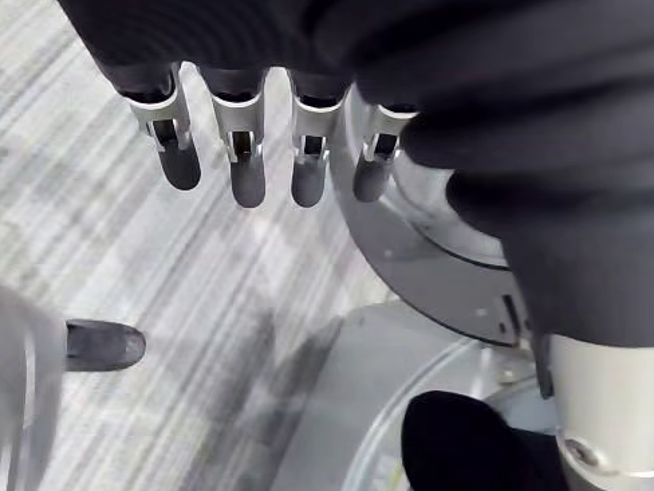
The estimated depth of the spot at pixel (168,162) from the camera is 16.0 cm.
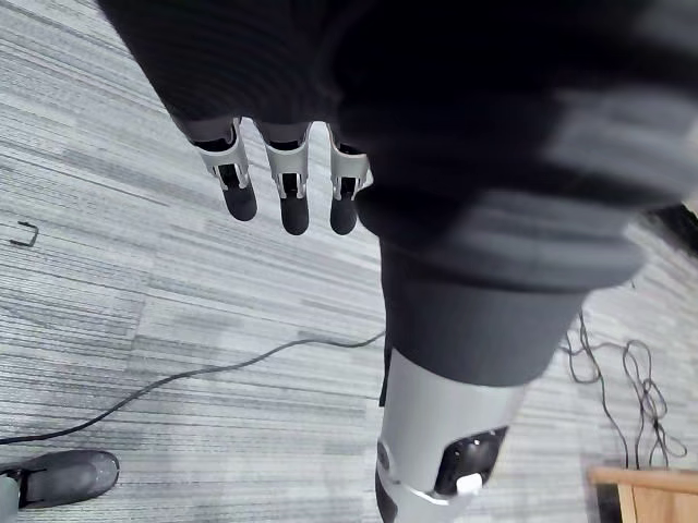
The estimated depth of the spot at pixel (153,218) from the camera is 61.1 cm.
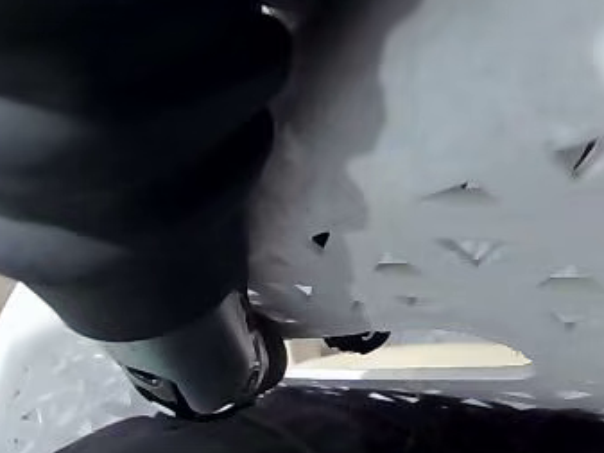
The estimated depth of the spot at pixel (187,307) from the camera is 6.7 cm.
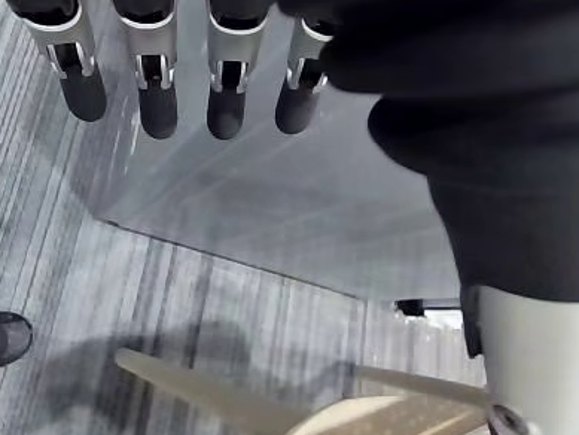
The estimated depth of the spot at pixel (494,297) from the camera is 7.0 cm.
